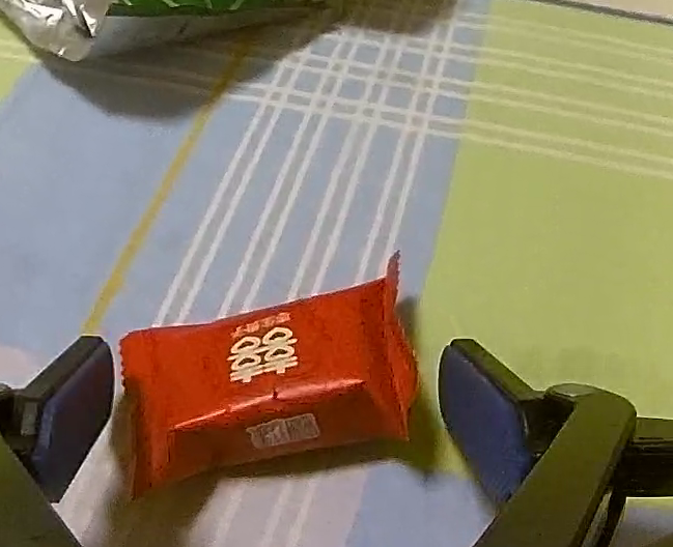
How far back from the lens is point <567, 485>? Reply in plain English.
About 3.1 in.
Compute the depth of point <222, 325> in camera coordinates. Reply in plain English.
5.5 in from the camera.
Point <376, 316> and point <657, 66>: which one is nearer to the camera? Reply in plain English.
Point <376, 316> is the nearer one.
